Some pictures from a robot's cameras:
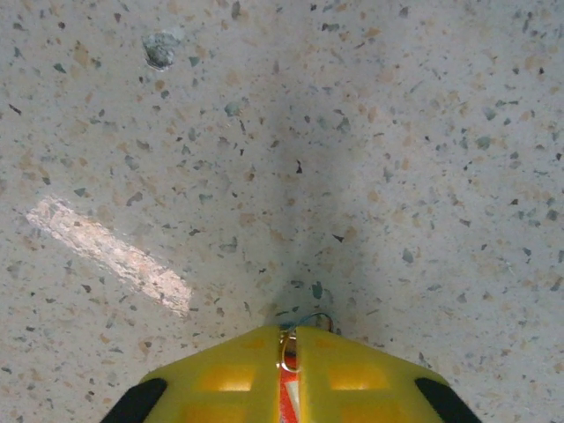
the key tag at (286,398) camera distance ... 101 millimetres.
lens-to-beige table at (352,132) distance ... 86 millimetres.
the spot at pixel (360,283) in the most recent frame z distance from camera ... 96 millimetres.
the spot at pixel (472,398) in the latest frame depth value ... 106 millimetres.
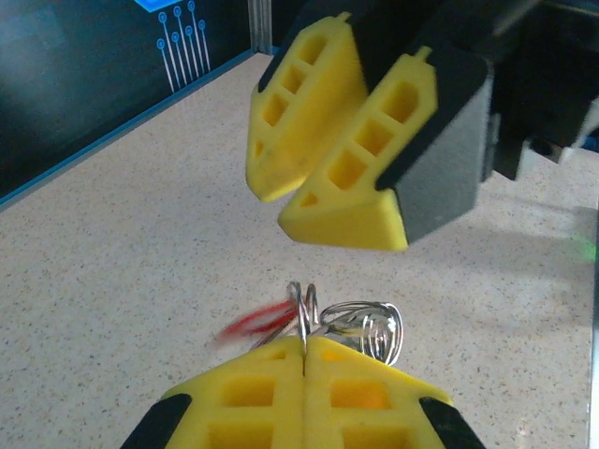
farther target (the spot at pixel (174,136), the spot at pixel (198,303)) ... The spot at pixel (174,136).
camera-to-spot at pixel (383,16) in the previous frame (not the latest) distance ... 80 millimetres.
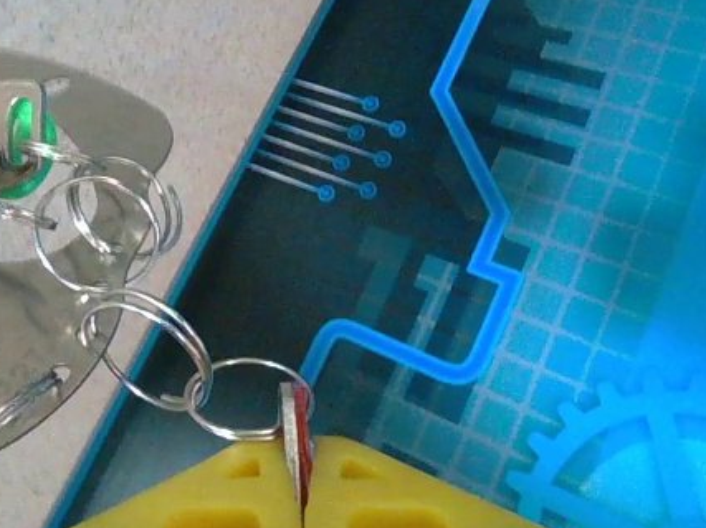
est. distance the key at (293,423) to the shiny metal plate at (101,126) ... 411 millimetres.
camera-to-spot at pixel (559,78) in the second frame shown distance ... 98 millimetres.
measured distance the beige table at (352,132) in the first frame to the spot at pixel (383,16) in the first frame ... 27 millimetres.
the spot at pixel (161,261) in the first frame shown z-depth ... 93 millimetres.
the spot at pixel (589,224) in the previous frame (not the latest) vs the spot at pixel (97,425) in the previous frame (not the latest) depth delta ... 176 millimetres.
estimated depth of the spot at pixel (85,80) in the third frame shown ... 421 millimetres.
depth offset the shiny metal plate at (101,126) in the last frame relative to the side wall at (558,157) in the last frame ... -188 millimetres.
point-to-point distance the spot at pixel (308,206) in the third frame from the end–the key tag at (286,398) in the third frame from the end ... 57 millimetres.
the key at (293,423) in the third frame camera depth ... 86 millimetres.
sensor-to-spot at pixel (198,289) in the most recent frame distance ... 658 millimetres.
